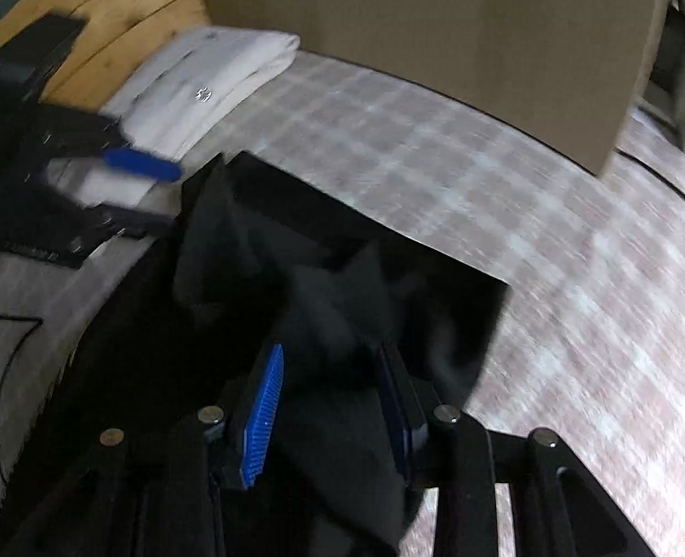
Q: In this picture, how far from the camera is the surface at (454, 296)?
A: About 16.0 centimeters from the camera.
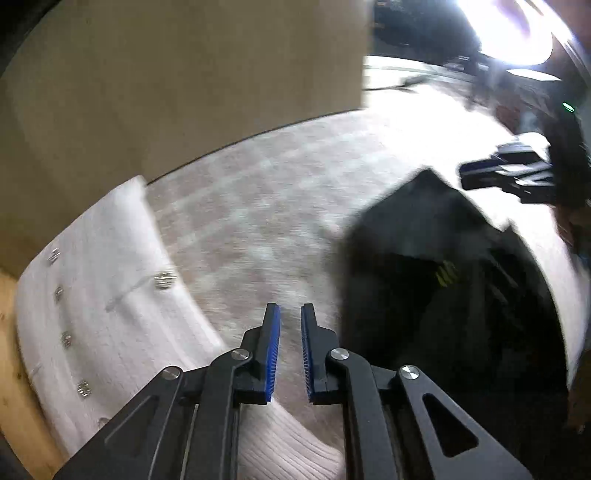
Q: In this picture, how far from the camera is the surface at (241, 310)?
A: About 16.6 centimeters from the camera.
